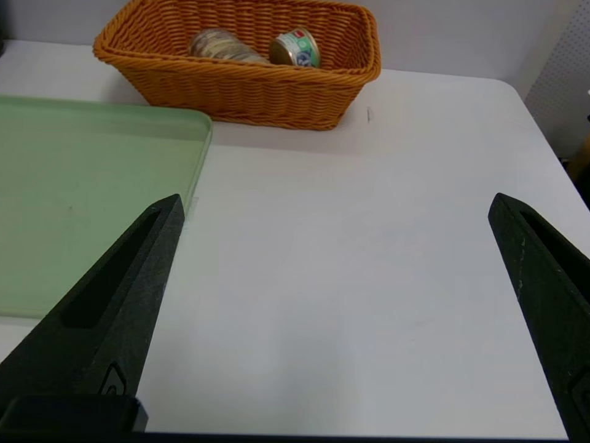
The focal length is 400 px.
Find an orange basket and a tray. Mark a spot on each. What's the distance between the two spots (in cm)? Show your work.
Orange basket: pixel (295, 97), depth: about 42.3 cm
Tray: pixel (36, 173), depth: about 38.9 cm
Offset across the image: about 26.7 cm
Depth offset = 42.3 - 38.9 = 3.4 cm
Straight-line distance = sqrt(offset across the image^2 + depth offset^2) = sqrt(26.7^2 + 3.4^2) = 26.9 cm
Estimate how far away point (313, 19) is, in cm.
52.1
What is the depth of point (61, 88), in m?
0.501
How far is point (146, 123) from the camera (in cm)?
45.6
